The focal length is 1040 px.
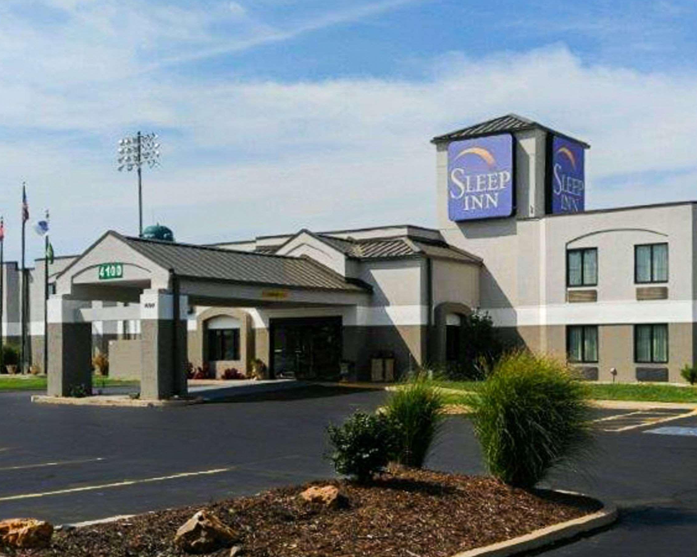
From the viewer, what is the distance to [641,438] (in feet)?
65.5

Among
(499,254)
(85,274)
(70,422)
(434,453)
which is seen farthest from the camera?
(499,254)

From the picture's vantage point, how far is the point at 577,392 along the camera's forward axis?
453 inches

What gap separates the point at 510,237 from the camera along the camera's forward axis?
41758 millimetres

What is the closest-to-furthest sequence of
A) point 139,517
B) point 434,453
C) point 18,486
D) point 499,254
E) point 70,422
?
1. point 139,517
2. point 18,486
3. point 434,453
4. point 70,422
5. point 499,254

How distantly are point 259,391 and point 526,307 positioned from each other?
37.3 ft

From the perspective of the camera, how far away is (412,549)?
29.1 feet

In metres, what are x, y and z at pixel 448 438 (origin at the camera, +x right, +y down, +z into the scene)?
(1.89, 3.04, 19.73)

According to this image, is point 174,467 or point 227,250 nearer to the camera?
point 174,467

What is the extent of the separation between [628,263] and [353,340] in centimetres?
1062

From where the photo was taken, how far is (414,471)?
40.3ft

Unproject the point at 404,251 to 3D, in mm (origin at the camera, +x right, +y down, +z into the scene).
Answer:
(2133, -1043, 39704)

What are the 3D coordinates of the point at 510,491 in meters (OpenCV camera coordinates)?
(1.77, 2.34, 11.46)

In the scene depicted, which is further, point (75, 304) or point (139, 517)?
point (75, 304)

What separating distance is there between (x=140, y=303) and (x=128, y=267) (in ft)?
4.51

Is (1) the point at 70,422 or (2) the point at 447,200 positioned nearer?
(1) the point at 70,422

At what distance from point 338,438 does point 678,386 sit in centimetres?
2546

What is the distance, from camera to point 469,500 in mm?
10814

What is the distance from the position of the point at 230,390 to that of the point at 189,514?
87.8 ft

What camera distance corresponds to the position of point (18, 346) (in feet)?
196

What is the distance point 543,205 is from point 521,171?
1624 mm

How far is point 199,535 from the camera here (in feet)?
27.5

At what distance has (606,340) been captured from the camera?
3870cm
